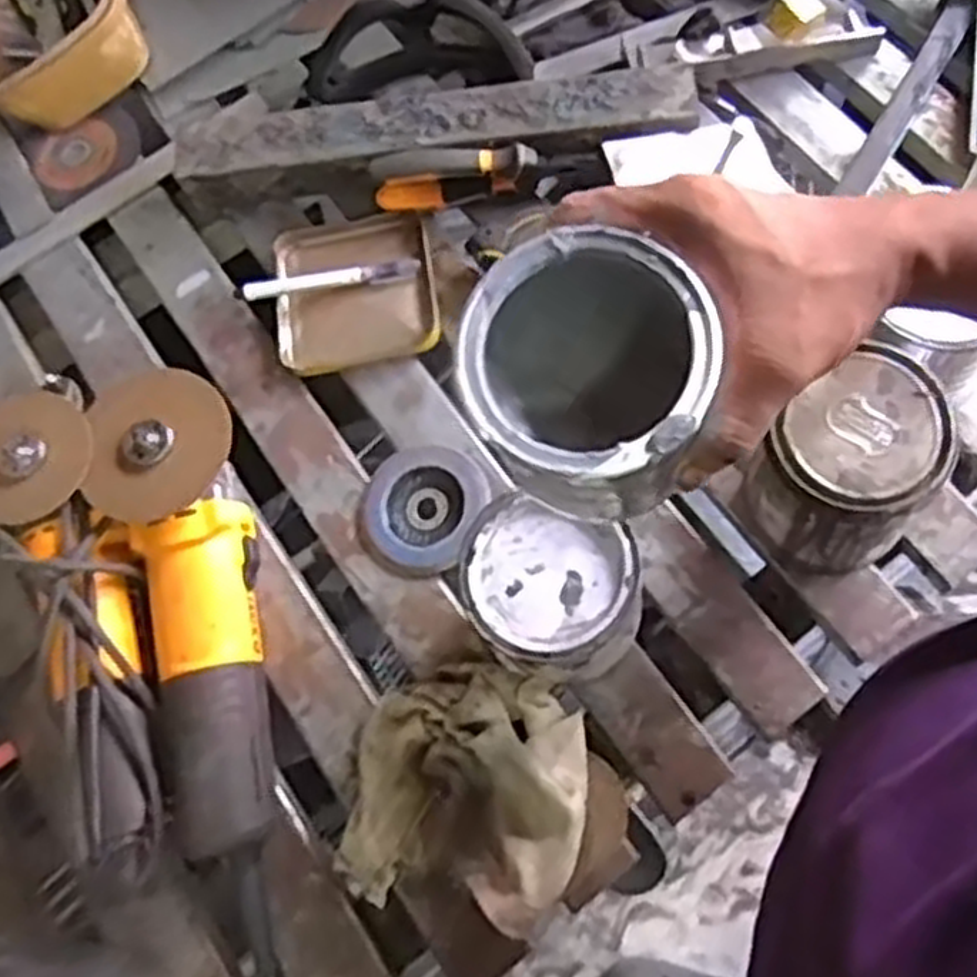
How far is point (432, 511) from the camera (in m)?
0.696
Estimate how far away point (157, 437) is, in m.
0.636
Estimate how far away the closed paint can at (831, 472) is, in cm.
62.2
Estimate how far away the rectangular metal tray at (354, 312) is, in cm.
77.1
